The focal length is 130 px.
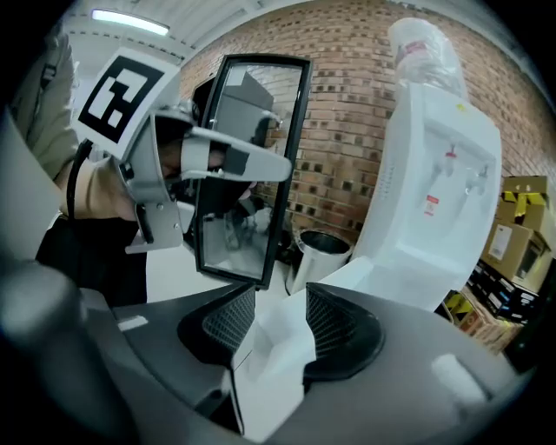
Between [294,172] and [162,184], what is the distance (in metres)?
0.72

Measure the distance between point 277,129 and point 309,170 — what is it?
1.041ft

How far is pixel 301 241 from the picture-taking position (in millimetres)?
529

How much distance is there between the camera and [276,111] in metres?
0.41

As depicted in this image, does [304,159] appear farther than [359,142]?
Yes

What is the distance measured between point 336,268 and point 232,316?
52.3cm

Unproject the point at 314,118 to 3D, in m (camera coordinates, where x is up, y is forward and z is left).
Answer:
(0.556, 0.600, -0.196)

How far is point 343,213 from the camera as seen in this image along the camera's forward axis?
63.8 cm

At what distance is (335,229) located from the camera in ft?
2.21

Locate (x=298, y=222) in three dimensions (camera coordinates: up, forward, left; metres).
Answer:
(-0.012, 0.769, -0.115)

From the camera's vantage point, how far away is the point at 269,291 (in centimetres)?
59.5

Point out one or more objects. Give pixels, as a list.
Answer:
- dispenser [434,191]

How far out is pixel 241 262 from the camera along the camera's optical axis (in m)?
0.58

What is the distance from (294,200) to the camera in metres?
0.76

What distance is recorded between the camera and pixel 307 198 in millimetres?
716

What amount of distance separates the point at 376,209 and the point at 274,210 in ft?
1.15

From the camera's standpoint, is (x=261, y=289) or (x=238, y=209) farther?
(x=261, y=289)

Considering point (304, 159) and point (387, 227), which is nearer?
point (387, 227)
